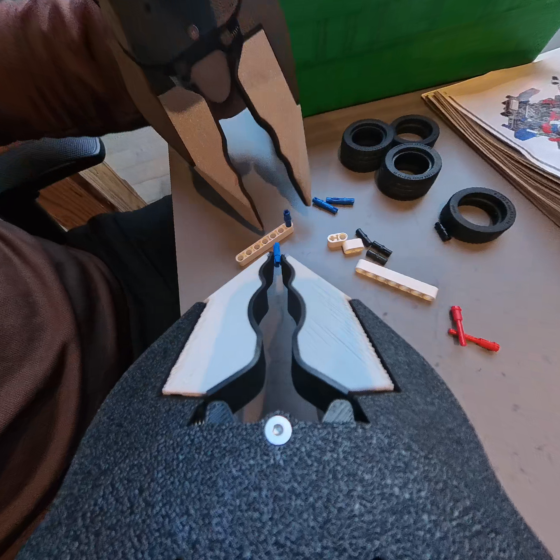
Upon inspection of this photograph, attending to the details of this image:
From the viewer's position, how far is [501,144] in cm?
19.2

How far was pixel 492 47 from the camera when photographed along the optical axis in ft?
0.733

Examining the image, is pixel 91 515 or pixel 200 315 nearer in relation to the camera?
pixel 91 515

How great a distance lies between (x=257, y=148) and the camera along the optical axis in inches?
9.79

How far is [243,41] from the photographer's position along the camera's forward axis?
13.6 centimetres

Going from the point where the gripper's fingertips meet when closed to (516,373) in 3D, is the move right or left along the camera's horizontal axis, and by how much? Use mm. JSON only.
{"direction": "right", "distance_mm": 140}

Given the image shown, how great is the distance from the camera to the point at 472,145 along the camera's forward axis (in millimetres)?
212

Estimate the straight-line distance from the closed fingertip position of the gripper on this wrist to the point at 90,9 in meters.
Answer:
0.239

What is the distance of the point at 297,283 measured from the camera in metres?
0.107

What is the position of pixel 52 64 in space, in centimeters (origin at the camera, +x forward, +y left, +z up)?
(19.5, 18.9, 17.8)

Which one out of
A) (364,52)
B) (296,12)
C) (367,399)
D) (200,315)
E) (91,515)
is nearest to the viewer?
(91,515)

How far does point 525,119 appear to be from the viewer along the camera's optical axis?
0.196 meters

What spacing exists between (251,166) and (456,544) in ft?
0.860

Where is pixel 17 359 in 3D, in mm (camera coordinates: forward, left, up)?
(171, 191, -58)

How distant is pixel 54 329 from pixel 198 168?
0.180m

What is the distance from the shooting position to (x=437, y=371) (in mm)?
144

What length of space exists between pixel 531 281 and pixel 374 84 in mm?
226

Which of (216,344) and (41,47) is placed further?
(41,47)

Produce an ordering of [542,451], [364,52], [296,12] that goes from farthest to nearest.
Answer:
[364,52] > [296,12] > [542,451]

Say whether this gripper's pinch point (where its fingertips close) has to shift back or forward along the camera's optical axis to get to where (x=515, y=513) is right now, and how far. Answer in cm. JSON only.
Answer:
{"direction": "back", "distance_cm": 10.9}

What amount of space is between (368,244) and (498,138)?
0.472ft

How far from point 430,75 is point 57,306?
16.40 inches

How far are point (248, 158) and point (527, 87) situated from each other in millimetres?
263

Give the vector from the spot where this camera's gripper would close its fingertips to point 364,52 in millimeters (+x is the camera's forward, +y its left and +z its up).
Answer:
(57, -75, 189)

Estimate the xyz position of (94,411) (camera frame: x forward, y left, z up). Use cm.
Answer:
(20.6, 16.3, -11.5)

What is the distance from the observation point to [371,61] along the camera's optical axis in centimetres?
21.7
